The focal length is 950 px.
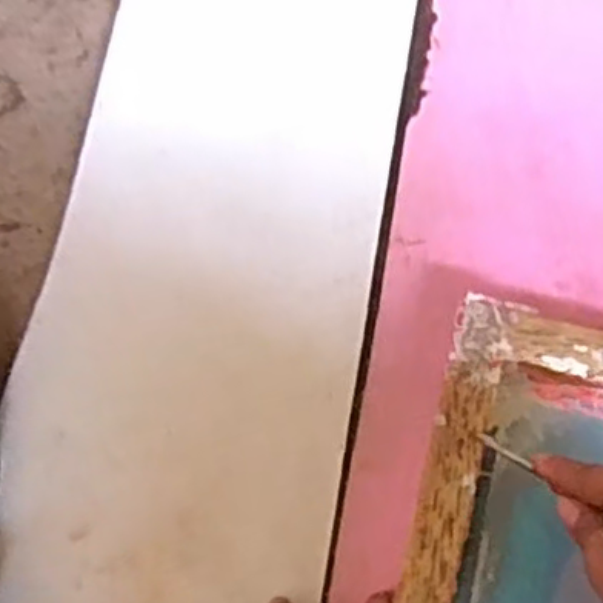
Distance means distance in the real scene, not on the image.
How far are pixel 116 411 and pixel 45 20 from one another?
1.094 ft

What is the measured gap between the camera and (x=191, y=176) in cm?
71.9

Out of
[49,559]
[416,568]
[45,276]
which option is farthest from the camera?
[45,276]

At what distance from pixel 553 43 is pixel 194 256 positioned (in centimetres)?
32.0

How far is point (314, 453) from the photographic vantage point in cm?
63.2

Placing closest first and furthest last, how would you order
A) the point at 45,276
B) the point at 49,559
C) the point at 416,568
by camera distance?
the point at 416,568 → the point at 49,559 → the point at 45,276

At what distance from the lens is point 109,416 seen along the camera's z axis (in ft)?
2.174

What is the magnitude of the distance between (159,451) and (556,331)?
0.909 feet

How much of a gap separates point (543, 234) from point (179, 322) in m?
0.268

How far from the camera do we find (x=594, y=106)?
2.337 ft

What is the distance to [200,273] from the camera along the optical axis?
69.7cm

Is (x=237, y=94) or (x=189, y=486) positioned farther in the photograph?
(x=237, y=94)

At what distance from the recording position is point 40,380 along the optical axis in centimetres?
67.0

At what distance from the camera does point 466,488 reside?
57.2cm

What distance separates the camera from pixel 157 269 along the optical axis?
699 millimetres

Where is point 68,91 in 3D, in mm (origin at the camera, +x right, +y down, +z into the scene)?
(-178, -160, 772)

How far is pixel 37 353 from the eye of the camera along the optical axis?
67.7 centimetres

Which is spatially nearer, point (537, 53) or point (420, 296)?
point (420, 296)

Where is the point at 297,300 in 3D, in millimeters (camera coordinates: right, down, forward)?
(-2, 0, 677)

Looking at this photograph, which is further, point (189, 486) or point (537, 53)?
point (537, 53)

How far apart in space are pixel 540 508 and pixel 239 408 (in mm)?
215

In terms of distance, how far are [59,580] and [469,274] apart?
34.0 centimetres

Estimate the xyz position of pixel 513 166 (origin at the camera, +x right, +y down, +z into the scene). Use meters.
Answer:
(0.157, -0.099, 0.700)
